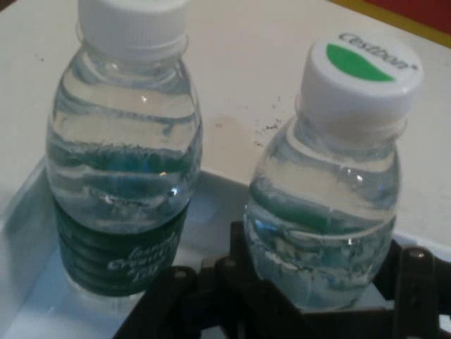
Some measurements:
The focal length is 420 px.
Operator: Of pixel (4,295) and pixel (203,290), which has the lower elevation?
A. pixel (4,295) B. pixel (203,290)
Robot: A. pixel (4,295)
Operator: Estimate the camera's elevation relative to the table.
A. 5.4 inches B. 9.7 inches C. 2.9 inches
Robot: B. 9.7 inches
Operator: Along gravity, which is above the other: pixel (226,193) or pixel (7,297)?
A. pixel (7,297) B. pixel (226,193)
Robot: B. pixel (226,193)
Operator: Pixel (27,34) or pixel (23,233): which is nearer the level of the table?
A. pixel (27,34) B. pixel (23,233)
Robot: A. pixel (27,34)
